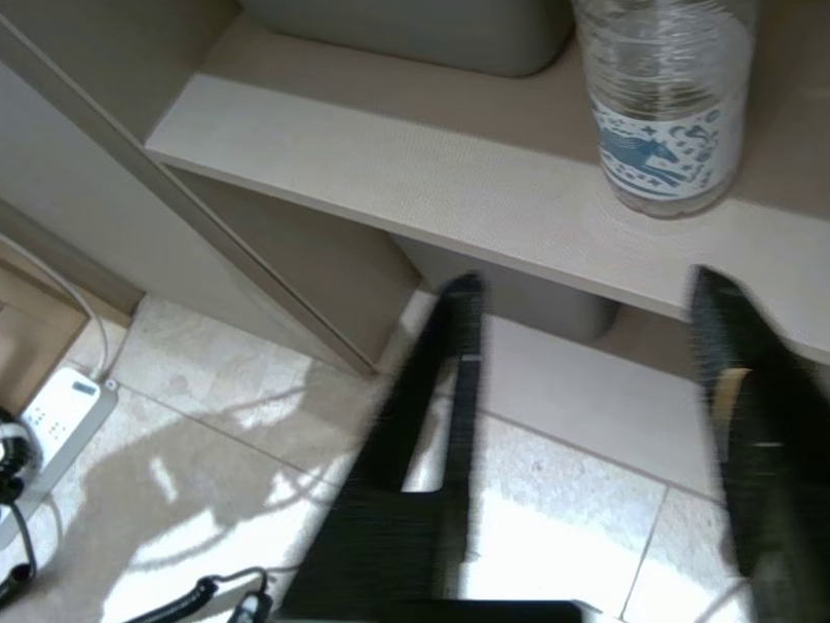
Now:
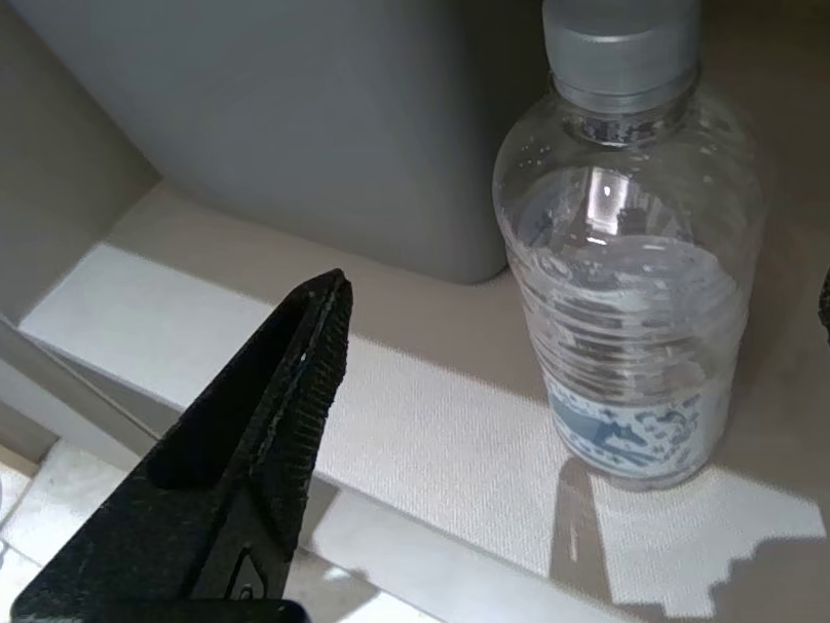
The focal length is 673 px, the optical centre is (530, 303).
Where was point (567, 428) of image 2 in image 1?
[615, 160]
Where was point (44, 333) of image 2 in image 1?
[166, 148]
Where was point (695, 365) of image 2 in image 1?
[715, 79]
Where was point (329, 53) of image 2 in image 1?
out of view
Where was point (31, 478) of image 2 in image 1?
[127, 329]
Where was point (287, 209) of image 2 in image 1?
[361, 21]
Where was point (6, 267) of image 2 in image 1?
[130, 91]
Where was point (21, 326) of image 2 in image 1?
[146, 145]
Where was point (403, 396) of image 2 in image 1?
[476, 167]
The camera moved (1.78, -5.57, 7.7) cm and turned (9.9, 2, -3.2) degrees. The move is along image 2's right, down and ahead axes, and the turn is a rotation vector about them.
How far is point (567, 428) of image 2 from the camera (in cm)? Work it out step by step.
In image 1: (615, 160)
Lens distortion: small
Corrected for the turn = (615, 160) rotated by (-9.9, -2, 3.2) degrees = (594, 283)
Parallax in y = 283 - 428 = -145 px
Pixels from centre = 283 - 303 = -20 px
Depth = (focal length · move down - pixels from centre · move ahead) / parallax = (673 · (-5.57) - (-20) · 7.7) / (-145) = (-3748.61 - (-154)) / (-145) = -3594.61 / (-145) = 24.8 cm
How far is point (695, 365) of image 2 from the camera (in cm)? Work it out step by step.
In image 1: (715, 79)
Lens distortion: small
Corrected for the turn = (715, 79) rotated by (-9.9, -2, 3.2) degrees = (692, 213)
Parallax in y = 213 - 365 = -152 px
Pixels from centre = 213 - 303 = -90 px
Depth = (focal length · move down - pixels from centre · move ahead) / parallax = (673 · (-5.57) - (-90) · 7.7) / (-152) = (-3748.61 - (-693)) / (-152) = -3055.61 / (-152) = 20.1 cm
